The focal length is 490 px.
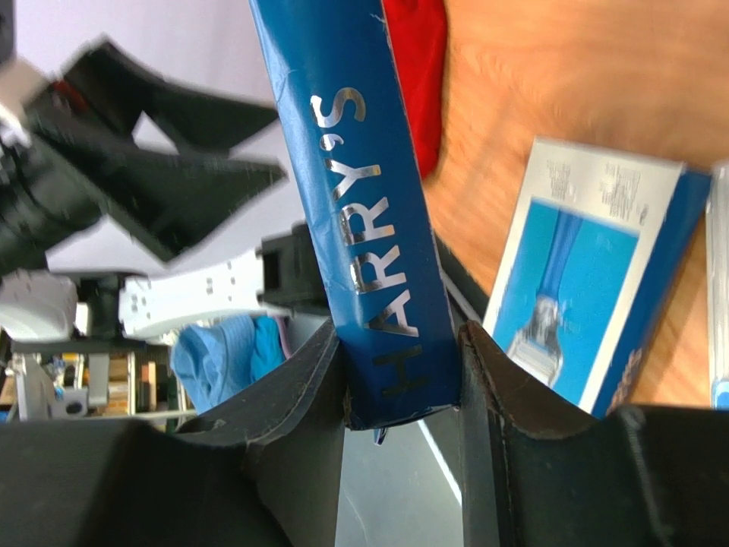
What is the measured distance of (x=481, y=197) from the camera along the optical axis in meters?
0.440

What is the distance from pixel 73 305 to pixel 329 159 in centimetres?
52.8

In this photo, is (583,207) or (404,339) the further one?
(583,207)

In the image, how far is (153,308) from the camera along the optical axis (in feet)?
1.751

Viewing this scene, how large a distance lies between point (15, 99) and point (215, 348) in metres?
0.629

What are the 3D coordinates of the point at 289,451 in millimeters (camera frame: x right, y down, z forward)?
(-11, 27, 74)

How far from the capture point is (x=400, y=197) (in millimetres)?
117

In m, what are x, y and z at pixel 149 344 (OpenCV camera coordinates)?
(-0.248, 0.082, 0.586)

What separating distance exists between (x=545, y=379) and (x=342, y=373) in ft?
0.777

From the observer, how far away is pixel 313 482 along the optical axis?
0.302 feet

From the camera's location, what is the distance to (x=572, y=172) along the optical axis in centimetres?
30.4

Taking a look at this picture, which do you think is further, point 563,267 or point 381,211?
point 563,267

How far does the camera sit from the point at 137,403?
3.996 meters

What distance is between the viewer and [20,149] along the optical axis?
0.972 ft

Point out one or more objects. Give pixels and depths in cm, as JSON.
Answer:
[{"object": "large blue razor pack", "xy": [360, 171], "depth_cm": 11.5}]

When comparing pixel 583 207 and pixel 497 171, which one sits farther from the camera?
pixel 497 171

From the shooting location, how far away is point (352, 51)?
11.2 centimetres

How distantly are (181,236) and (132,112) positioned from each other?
0.345 ft
